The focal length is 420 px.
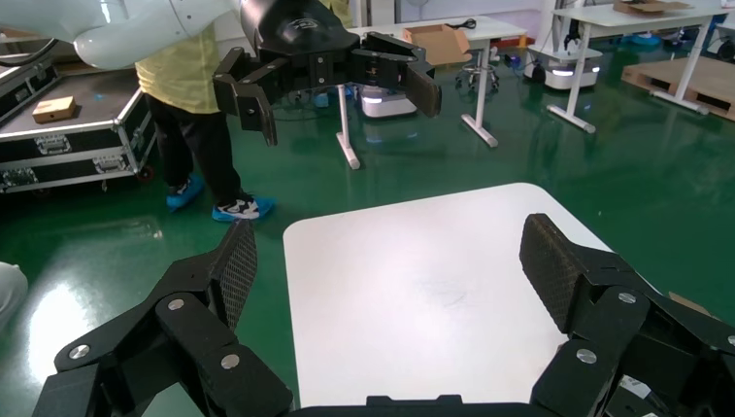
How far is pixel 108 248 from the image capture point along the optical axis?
82.46 inches

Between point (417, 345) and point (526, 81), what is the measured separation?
12.800ft

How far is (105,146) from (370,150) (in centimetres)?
158.6

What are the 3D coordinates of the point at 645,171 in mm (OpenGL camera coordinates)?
(1674, 222, -2559)

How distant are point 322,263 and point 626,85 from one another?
408.5 centimetres

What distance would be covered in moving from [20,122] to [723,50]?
560.4 centimetres

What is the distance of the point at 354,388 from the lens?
0.577m

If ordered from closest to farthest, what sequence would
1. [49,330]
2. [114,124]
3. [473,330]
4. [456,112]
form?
[473,330] < [49,330] < [114,124] < [456,112]

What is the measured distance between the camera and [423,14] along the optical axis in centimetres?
379.2

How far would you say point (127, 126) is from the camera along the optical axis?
234.1 centimetres

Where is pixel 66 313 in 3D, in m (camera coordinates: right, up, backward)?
(-1.262, -0.440, -1.741)

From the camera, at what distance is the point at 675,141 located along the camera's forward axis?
9.478 feet

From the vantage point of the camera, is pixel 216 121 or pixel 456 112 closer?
pixel 216 121

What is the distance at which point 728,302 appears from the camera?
1704mm

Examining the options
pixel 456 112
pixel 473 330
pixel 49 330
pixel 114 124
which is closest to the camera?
pixel 473 330

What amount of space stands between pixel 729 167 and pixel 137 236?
3.434 meters

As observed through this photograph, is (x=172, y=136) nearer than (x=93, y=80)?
Yes

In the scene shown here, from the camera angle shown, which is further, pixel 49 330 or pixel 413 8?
pixel 413 8

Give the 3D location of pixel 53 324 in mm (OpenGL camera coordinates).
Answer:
(-1284, -474, -1698)

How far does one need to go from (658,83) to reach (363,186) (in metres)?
2.890

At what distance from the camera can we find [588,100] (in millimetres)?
3539

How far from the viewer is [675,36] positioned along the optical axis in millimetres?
4625

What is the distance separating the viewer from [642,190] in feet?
7.866
